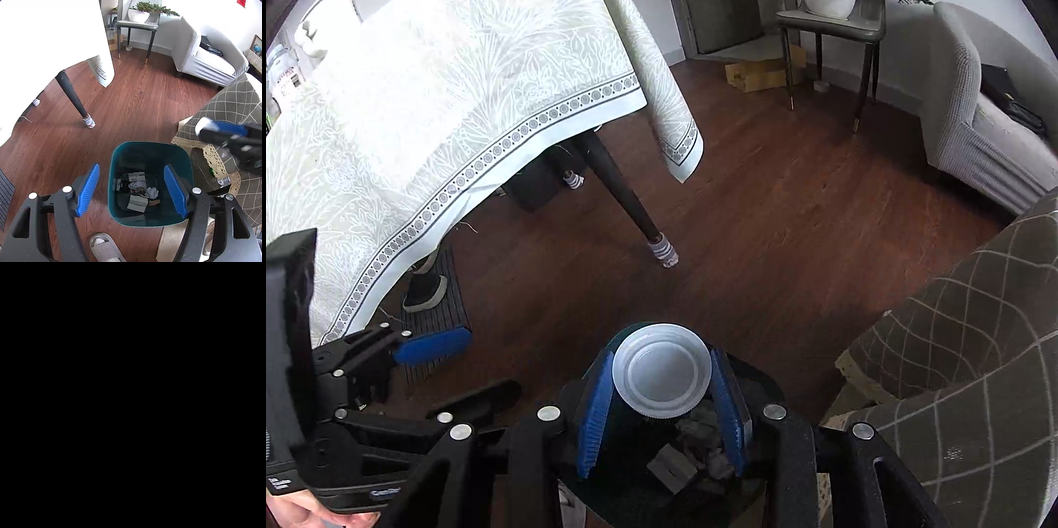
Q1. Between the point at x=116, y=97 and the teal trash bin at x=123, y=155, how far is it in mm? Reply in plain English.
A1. About 542 millimetres.

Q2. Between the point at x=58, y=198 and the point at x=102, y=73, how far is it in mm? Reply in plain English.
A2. About 414 millimetres.

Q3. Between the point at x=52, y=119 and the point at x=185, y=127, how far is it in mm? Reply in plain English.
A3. About 762 millimetres.

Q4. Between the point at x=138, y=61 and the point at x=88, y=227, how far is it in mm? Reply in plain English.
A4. About 1422 millimetres.

